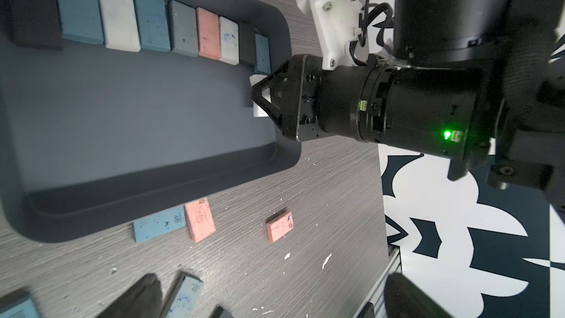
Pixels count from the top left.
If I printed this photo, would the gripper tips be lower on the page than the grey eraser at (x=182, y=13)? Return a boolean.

true

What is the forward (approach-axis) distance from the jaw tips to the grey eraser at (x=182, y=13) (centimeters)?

20.2 cm

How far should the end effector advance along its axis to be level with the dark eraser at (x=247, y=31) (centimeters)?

25.9 cm

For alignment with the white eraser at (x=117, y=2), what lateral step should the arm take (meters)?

0.124 m to the left

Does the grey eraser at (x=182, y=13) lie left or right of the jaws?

left

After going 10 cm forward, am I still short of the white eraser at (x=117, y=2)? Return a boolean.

true

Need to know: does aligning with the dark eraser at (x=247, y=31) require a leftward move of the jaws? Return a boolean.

true

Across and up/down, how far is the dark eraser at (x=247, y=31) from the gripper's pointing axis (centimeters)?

2.6 cm to the left, then 8.6 cm up

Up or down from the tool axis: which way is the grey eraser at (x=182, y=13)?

up

